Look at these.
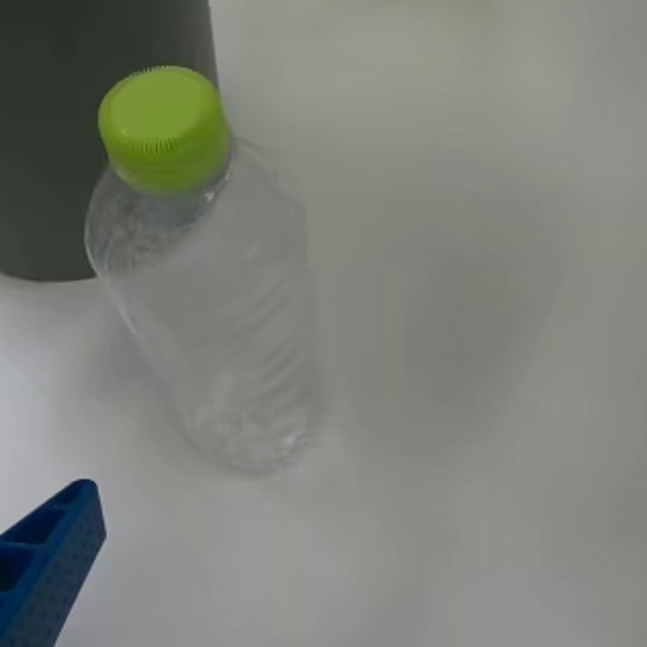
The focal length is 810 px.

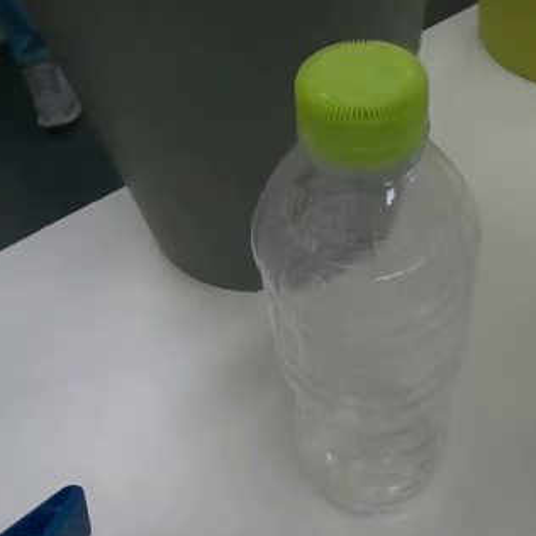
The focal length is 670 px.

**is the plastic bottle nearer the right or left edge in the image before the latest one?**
Left.

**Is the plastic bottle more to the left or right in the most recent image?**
Right.

